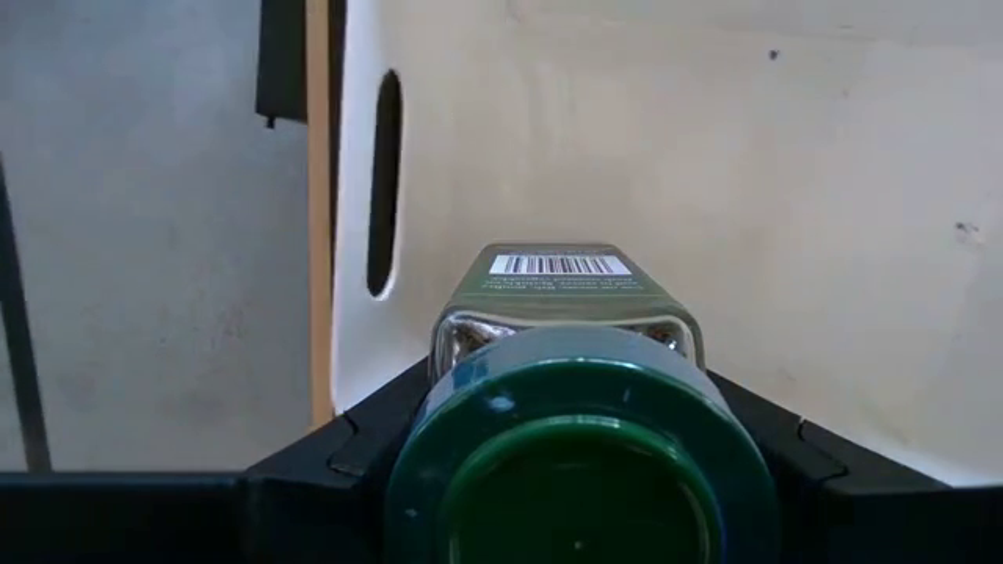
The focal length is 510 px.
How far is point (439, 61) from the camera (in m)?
0.171
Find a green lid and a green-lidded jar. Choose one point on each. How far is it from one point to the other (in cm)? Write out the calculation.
Green lid: at (580, 491), depth ≈ 6.0 cm
Green-lidded jar: at (580, 459), depth ≈ 6.0 cm
Difference across the image ≈ 0.4 cm
Depth difference = 6.0 − 6.0 = 0.0 cm
Distance = √(difference across the image² + depth difference²) = √(0.4² + 0.0²) = 0.4 cm
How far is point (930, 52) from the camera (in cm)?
15.7
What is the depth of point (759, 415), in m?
0.075
